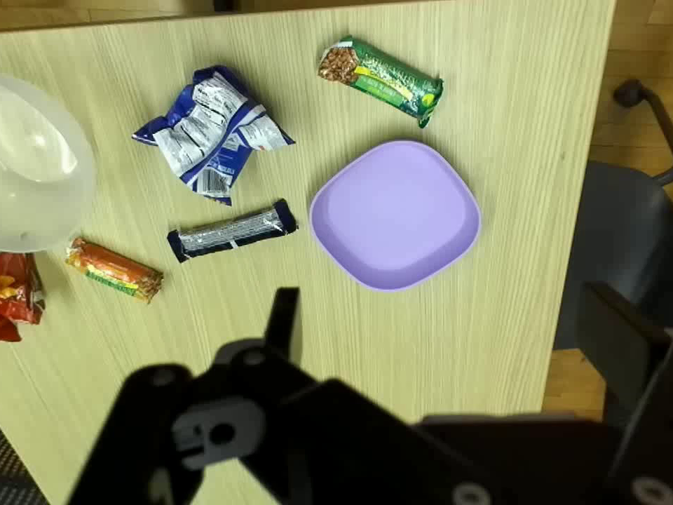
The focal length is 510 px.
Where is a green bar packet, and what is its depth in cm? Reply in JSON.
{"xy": [384, 78], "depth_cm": 52.6}
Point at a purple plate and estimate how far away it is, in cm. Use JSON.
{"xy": [397, 211], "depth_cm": 63.7}
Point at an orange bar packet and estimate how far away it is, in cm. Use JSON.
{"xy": [114, 269], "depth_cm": 66.8}
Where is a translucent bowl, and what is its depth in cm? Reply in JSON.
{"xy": [24, 204], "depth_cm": 61.4}
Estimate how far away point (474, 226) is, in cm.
61.7
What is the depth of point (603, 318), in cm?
14.0
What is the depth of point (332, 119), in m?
0.58
